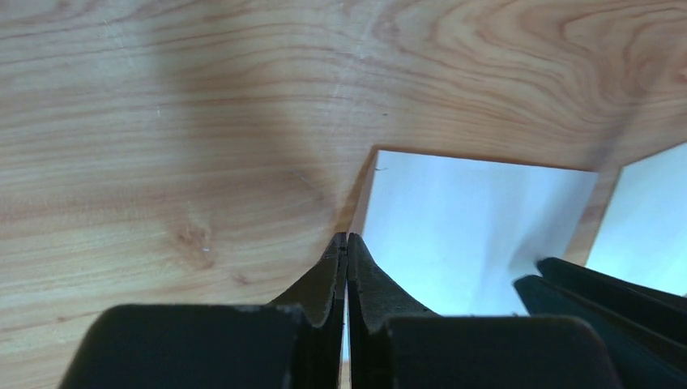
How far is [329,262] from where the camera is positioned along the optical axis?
108 mm

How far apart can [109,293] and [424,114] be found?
0.154m

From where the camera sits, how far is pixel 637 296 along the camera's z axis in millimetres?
167

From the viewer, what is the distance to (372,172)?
15.1cm

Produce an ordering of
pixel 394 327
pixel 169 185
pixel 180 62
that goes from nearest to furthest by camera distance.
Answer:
pixel 394 327 → pixel 180 62 → pixel 169 185

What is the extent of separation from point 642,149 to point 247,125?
0.217 m

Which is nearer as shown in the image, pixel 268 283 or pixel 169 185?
pixel 169 185

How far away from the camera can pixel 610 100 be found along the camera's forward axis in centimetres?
16.6

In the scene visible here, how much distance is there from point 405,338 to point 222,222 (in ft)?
0.417

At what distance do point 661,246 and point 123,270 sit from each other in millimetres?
379

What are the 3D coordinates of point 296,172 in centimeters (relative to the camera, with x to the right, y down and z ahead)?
(-2.1, -1.0, 14.0)

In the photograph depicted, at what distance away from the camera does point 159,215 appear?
134 mm

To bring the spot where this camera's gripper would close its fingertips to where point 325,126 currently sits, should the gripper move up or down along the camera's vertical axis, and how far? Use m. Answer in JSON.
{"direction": "up", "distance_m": 0.044}

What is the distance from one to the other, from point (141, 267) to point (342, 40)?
4.82 inches

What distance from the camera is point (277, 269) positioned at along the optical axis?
17.1cm

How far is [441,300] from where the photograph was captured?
21.9 centimetres

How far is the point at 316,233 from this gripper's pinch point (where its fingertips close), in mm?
21

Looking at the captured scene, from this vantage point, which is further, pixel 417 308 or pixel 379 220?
pixel 379 220

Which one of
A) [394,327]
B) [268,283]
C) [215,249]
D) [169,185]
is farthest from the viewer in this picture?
[268,283]

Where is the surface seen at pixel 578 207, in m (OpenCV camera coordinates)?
(0.139, 0.006, 0.212)

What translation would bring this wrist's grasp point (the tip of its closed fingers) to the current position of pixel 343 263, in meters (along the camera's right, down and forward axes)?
(0.000, 0.003, -0.041)

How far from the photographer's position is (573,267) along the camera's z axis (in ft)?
0.634

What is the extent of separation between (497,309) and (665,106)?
5.92 inches

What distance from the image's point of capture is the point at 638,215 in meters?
0.242

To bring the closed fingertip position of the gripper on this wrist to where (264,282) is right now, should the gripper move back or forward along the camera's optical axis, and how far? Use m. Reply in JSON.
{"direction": "forward", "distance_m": 0.025}

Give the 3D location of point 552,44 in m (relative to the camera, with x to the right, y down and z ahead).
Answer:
(0.081, -0.061, 0.138)
